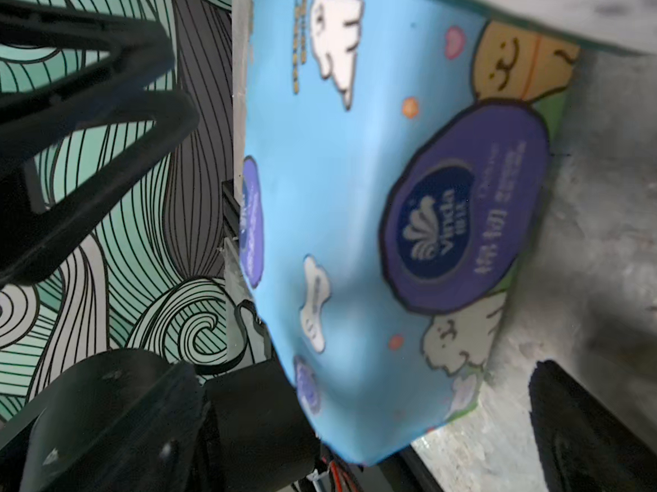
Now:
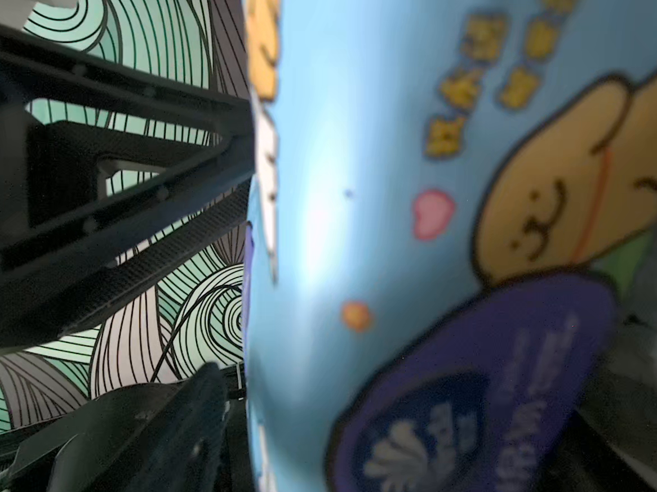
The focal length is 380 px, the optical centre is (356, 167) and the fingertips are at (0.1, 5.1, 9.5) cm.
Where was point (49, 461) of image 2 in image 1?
[25, 441]
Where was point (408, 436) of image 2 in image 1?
[429, 210]
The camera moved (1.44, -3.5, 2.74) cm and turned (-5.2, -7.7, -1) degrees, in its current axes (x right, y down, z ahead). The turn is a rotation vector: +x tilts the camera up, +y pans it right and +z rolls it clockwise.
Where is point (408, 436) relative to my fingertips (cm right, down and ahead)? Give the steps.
In image 1: (429, 210)
Lens distortion: small
With the camera's turn undone = (429, 210) rotated by (5.2, 7.7, 1) degrees = (483, 178)
Parallax in y = 178 - 436 = -258 px
Pixels from centre = 178 - 167 = 11 px
Depth = (focal length * move down - pixels from centre * move ahead) / parallax = (380 * (-3.5) - 11 * 2.74) / (-258) = (-1330 - 30.14) / (-258) = -1360.14 / (-258) = 5.3 cm
Right of the camera ~ 0.7 cm
Down from the camera ~ 3.5 cm
From the fingertips = (right, down, depth) - fingertips = (0.7, 3.5, 5.3) - (0.1, 5.1, 9.5) = (0.6, -1.6, -4.2) cm
Between the fingers? no
